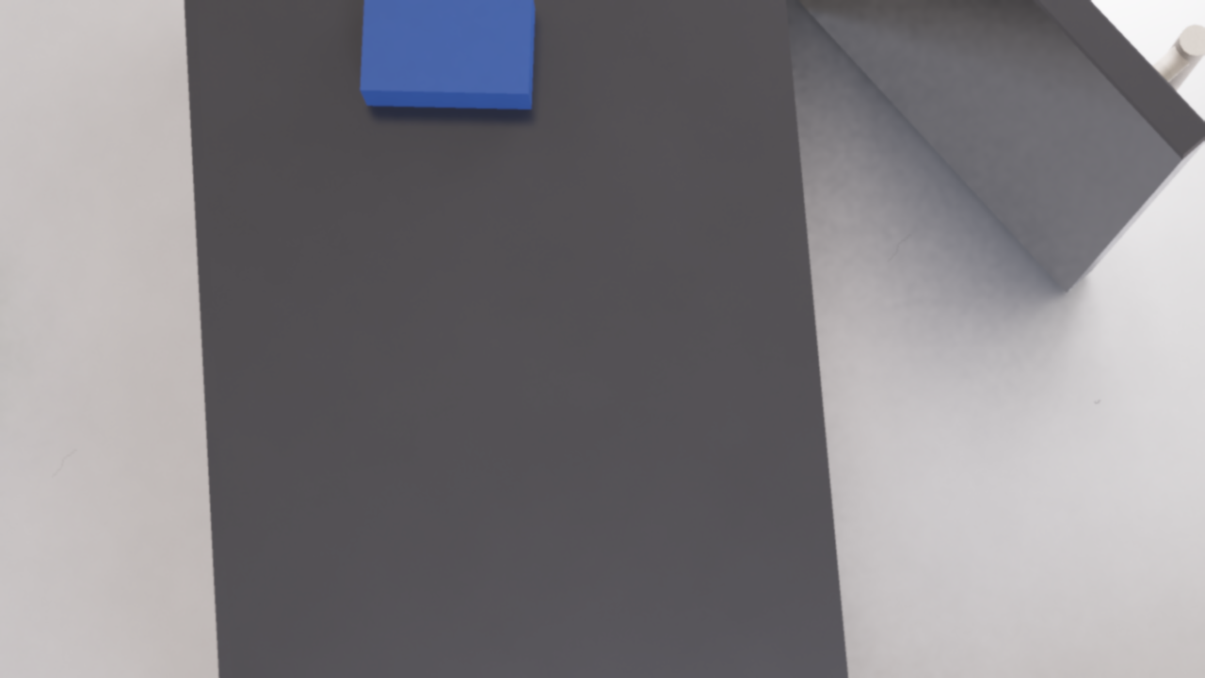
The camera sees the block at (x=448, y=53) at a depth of 79.3 cm.
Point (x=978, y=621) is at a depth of 101.4 cm.
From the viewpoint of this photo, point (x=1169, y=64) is 85.4 cm away.
